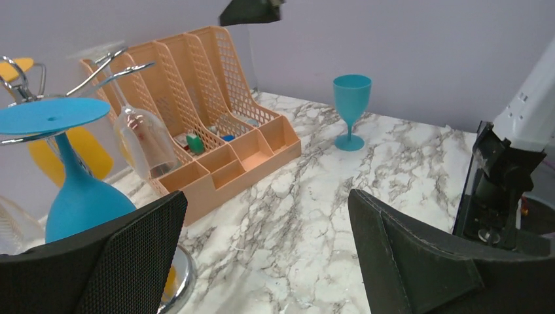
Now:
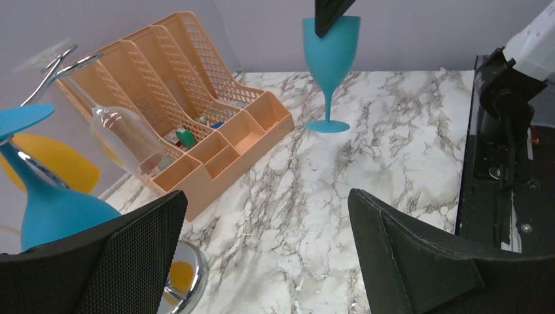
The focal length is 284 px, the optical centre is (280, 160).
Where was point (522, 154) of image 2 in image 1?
[511, 221]
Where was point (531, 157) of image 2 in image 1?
[518, 227]
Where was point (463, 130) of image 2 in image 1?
[459, 188]
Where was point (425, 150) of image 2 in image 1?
[421, 200]
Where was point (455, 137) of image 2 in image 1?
[451, 193]
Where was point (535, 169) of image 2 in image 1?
[522, 239]
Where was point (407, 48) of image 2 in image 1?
[418, 100]
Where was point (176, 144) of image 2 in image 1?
[184, 147]
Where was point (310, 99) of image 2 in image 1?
[320, 130]
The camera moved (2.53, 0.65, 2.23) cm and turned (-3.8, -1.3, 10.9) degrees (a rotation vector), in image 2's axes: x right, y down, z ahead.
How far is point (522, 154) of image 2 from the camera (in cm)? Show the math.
In image 1: (511, 221)
Lens distortion: small
Without the rotation = (511, 221) rotated by (3.8, 1.3, -10.9) degrees = (526, 157)
Parallax in x = 526 - 522 = 4 px, too small to triangulate
Estimated depth ~ 45.2 cm
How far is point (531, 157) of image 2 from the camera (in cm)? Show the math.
In image 1: (518, 227)
Lens distortion: small
Without the rotation = (518, 227) rotated by (3.8, 1.3, -10.9) degrees = (534, 162)
Parallax in y = 162 - 157 = 5 px, too small to triangulate
Estimated depth ~ 44.9 cm
